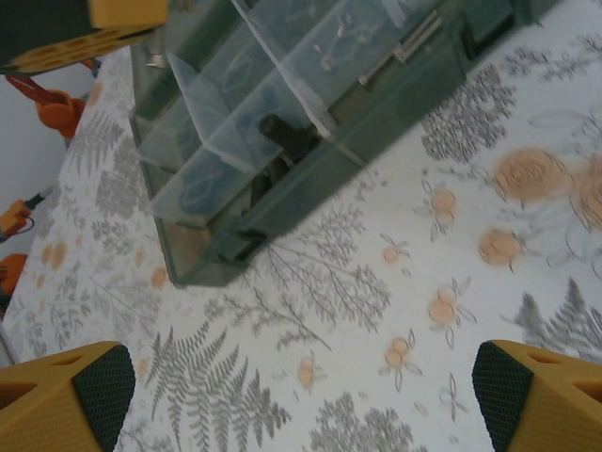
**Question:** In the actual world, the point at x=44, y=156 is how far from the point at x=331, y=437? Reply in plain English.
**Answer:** About 62.8 centimetres.

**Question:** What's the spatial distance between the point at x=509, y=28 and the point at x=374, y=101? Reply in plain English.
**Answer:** Close to 8.0 centimetres.

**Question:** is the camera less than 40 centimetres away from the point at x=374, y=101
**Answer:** Yes.

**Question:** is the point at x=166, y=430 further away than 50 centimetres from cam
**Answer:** No.

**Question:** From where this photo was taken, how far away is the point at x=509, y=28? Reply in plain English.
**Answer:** Maybe 19.2 centimetres.

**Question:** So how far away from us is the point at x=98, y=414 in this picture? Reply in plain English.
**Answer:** About 8.0 centimetres.

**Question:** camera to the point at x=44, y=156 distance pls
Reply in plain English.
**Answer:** 59.9 centimetres from the camera.

